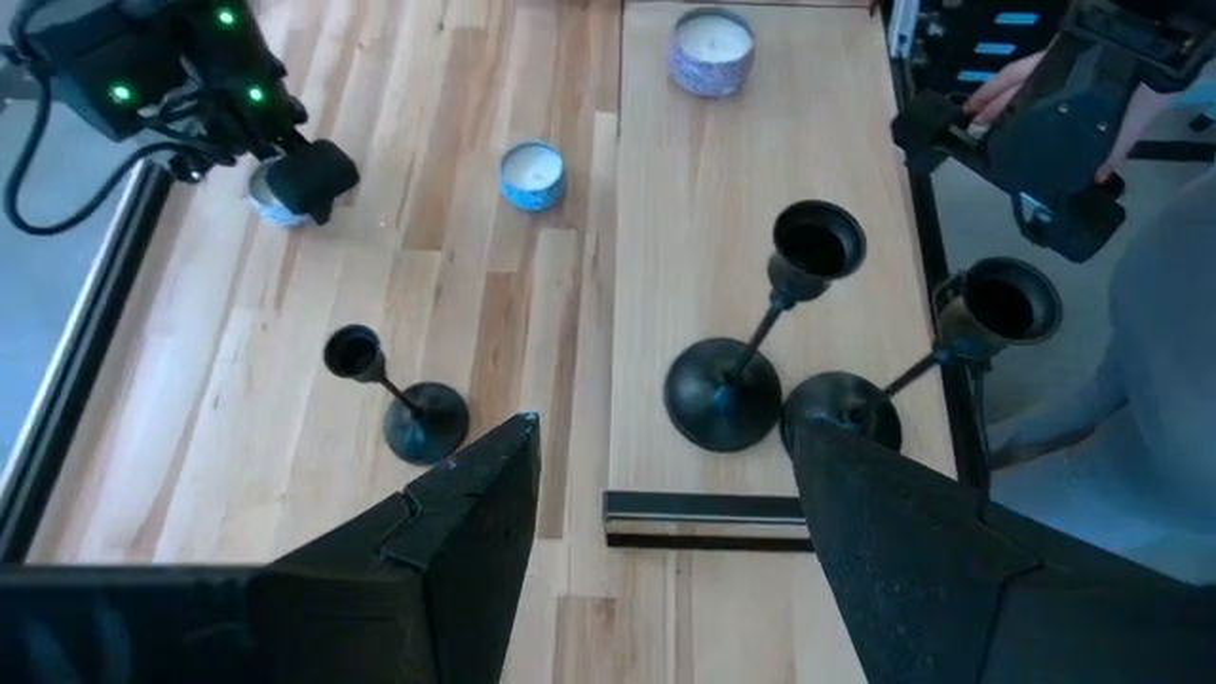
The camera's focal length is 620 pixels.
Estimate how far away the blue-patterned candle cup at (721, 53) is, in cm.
44.5
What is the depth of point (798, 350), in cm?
38.1
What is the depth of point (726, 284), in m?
0.398
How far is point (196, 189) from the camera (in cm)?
59.6
